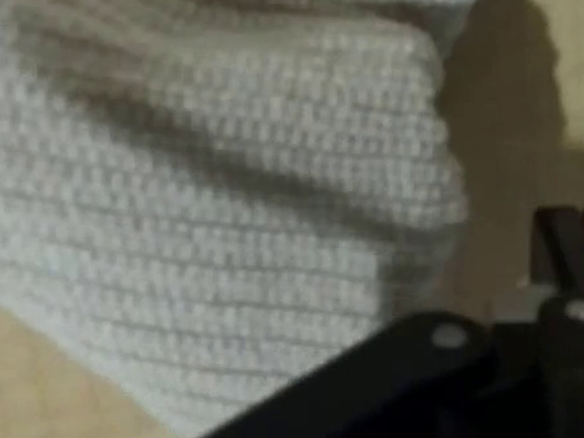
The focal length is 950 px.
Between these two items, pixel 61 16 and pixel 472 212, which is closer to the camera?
pixel 61 16

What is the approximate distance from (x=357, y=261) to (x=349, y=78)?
27mm

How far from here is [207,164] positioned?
13.4 centimetres

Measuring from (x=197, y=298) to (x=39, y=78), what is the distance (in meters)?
0.036

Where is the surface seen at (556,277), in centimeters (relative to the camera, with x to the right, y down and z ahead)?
(4.1, 0.9, 14.5)

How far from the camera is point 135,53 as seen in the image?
133 mm

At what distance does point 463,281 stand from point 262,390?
60mm

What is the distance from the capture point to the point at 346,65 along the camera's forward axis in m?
0.136

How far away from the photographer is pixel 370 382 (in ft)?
0.365

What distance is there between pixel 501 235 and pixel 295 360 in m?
0.062

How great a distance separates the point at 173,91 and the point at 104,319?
0.110 feet

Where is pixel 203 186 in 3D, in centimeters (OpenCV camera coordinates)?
(-1.2, -0.5, 13.3)

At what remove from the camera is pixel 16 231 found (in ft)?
0.438

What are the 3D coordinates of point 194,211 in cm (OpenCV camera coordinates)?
(-1.3, -0.1, 13.4)

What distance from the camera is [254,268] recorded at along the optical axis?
0.450 ft

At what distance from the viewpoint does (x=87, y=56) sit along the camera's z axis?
0.131m

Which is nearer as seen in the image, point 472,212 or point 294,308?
point 294,308

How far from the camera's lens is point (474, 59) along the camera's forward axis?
0.569ft

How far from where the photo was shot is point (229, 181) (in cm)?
13.4
